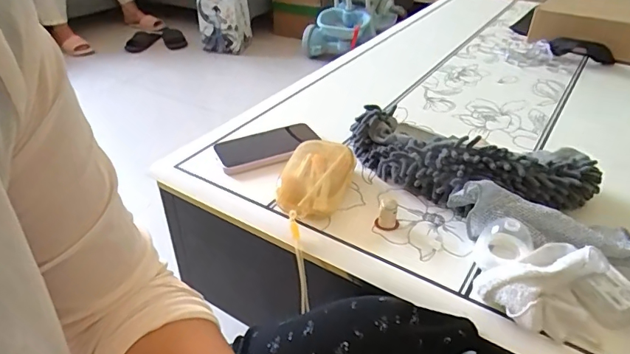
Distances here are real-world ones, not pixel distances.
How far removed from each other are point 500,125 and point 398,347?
19.81 inches

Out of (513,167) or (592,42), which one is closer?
(513,167)

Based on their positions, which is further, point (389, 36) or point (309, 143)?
point (389, 36)

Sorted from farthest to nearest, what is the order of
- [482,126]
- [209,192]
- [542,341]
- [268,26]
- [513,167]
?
[268,26]
[482,126]
[209,192]
[513,167]
[542,341]

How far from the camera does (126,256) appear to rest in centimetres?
31.7

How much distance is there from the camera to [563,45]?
1.041m

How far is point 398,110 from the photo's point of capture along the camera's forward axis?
860 mm

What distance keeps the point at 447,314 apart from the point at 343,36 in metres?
1.813

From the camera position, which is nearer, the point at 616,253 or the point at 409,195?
the point at 616,253

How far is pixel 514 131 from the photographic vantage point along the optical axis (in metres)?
0.777

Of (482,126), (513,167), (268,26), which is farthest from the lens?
(268,26)

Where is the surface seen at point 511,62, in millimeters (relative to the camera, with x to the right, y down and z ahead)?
(436, -255, 1031)

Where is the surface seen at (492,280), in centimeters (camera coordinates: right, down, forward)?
(17.4, 10.2, 45.5)

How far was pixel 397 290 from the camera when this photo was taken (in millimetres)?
501

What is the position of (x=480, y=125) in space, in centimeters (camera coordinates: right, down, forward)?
(28.9, -9.1, 81.0)

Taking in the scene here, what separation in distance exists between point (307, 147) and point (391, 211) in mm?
181

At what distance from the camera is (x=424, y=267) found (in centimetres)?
52.4

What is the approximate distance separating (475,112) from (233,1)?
1760 mm

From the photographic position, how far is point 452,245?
1.807 feet

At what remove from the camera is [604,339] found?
437 mm

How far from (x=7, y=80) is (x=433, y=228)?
47.2 cm

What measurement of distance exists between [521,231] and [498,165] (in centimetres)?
10.1

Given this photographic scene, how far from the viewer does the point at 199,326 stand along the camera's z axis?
1.031 feet
